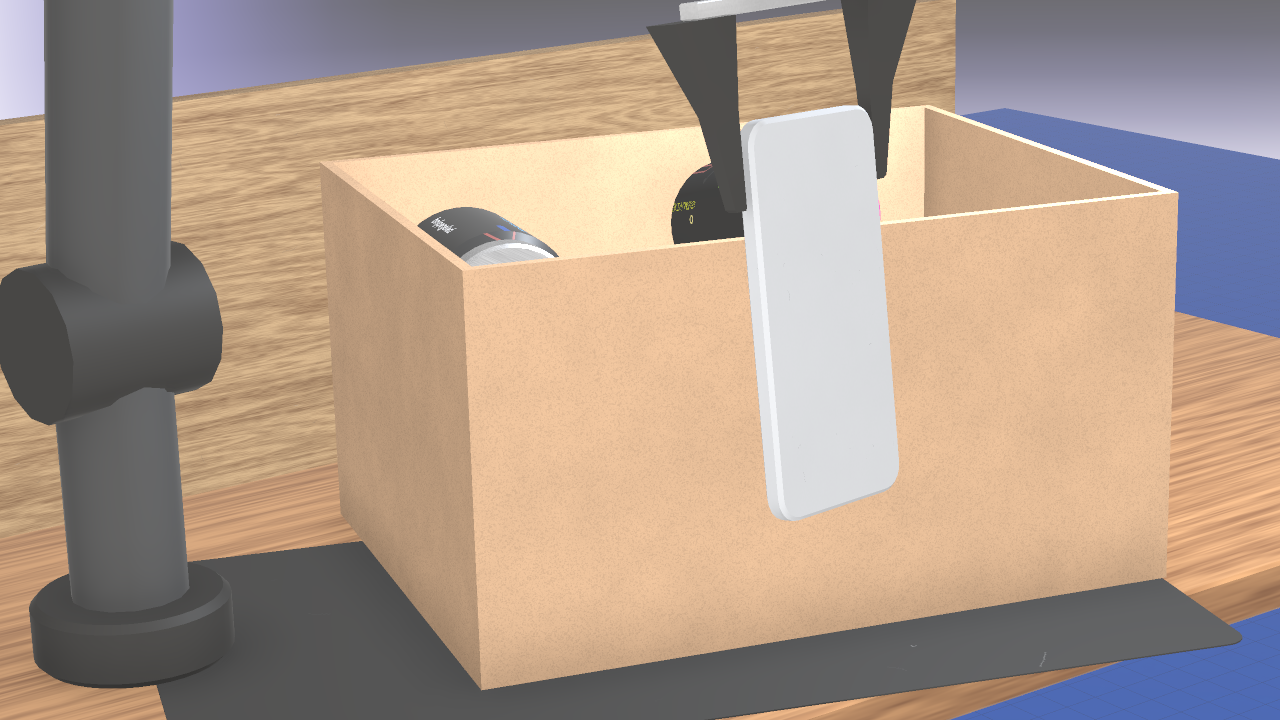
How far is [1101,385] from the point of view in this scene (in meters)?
1.40

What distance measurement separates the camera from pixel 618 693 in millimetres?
1306

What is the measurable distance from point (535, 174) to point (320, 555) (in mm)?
265

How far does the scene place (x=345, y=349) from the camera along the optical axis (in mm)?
1520

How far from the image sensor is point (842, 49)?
2.10 metres

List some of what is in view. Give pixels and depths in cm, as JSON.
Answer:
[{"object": "phone", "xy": [818, 310], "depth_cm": 92.3}]

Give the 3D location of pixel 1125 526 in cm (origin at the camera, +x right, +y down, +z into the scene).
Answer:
(26.8, 9.2, 142.6)

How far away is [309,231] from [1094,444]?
670 mm

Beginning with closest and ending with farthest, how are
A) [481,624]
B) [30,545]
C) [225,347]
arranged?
1. [481,624]
2. [30,545]
3. [225,347]

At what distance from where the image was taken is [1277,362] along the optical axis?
185.8 cm

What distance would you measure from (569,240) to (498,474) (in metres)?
0.33

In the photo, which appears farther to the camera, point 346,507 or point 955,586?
point 346,507

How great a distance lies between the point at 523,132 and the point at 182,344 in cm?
66.2

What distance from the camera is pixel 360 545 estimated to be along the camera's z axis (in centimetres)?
152.9

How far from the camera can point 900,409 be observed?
4.457 feet

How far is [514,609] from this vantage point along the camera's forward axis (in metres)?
1.31

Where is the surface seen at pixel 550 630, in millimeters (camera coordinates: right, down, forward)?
(-46, 138, 1319)

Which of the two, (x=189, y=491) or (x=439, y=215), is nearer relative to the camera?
(x=439, y=215)
